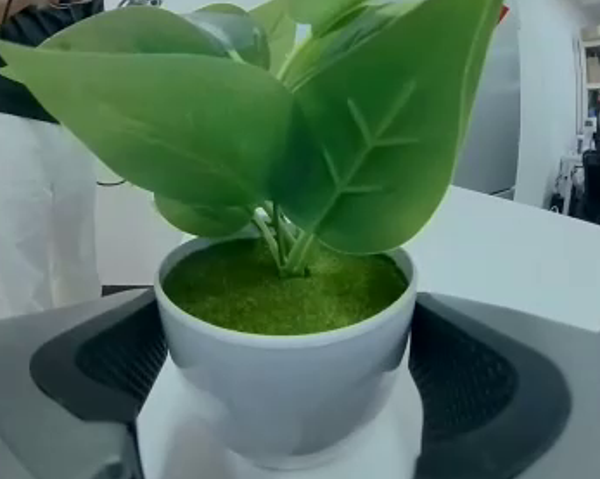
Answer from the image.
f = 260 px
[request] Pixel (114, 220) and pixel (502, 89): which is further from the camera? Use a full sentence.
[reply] For pixel (114, 220) versus pixel (502, 89), the deeper object is pixel (502, 89).
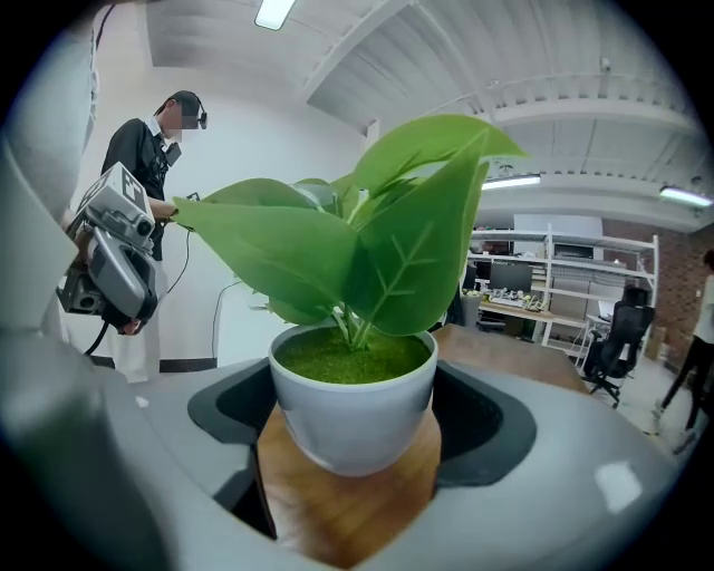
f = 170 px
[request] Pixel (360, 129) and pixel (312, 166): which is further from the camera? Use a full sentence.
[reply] For pixel (360, 129) versus pixel (312, 166), the deeper object is pixel (360, 129).
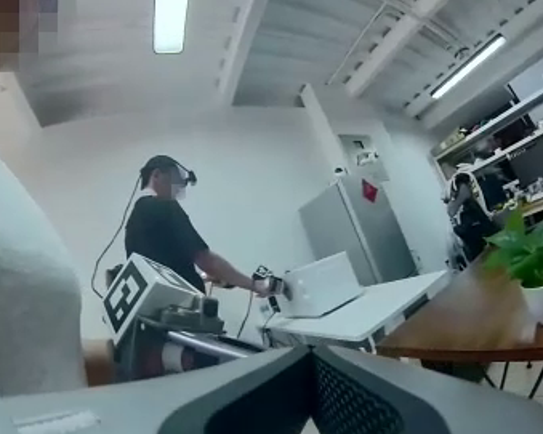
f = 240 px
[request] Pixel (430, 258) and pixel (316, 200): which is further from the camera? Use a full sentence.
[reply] For pixel (430, 258) versus pixel (316, 200), the deeper object is pixel (430, 258).
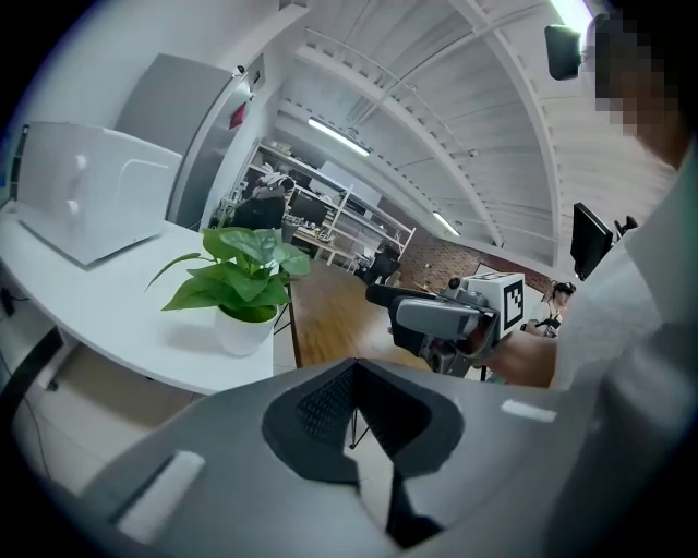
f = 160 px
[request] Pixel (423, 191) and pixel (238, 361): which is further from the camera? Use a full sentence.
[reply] For pixel (423, 191) versus pixel (238, 361), the deeper object is pixel (423, 191).
